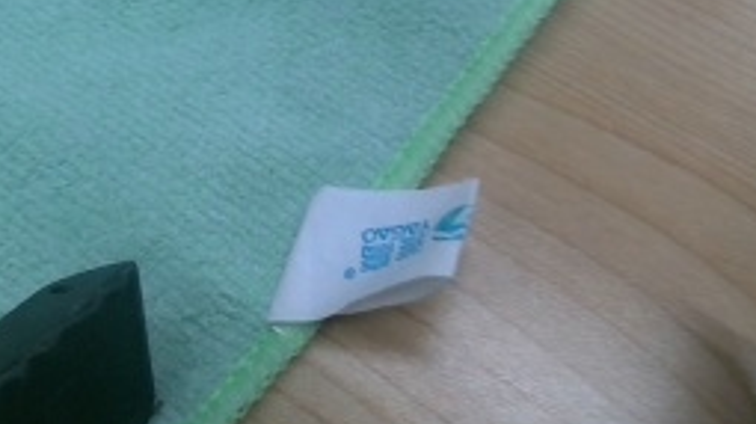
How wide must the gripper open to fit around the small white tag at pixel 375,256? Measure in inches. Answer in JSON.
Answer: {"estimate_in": 1.1}
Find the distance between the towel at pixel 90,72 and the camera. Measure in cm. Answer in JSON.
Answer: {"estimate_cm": 12.1}
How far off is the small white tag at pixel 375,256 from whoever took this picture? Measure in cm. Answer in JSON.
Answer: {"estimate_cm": 10.3}
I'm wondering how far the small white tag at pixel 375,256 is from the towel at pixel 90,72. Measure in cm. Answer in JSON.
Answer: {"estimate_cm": 6.7}
